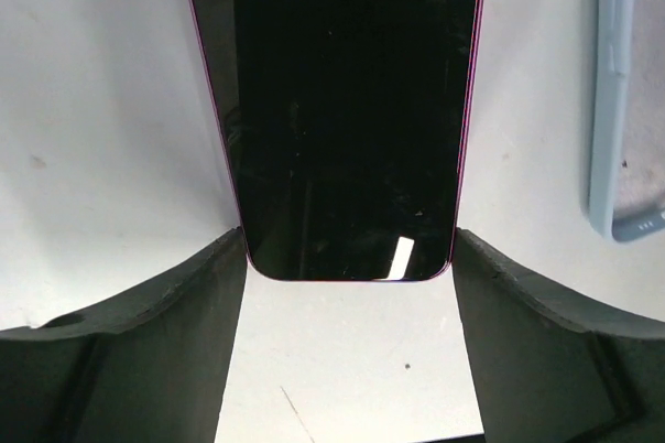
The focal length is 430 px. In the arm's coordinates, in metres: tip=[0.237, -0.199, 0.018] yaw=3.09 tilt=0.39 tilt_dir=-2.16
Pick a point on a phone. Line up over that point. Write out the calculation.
Phone: at (353, 41)
Going straight down, the gripper lands at: (348, 239)
Error right in the picture ≈ 0.002 m
Error up in the picture ≈ 0.067 m
Picture right, in the arm's axes = (cos(yaw), sin(yaw)) = (cos(3.09), sin(3.09)) = (-0.999, 0.052)
Picture up, in the arm's axes = (-sin(yaw), cos(yaw)) = (-0.052, -0.999)
Move = error right * picture right + error up * picture up = 0.002 * (-0.999, 0.052) + 0.067 * (-0.052, -0.999) = (-0.005, -0.067) m
Target = tip + move = (0.237, -0.199) + (-0.005, -0.067) = (0.232, -0.266) m
Length of the move = sqrt((-0.005)^2 + (-0.067)^2) = 0.067 m
Already lined up (within 0.02 m)? 0.067 >= 0.02, so no
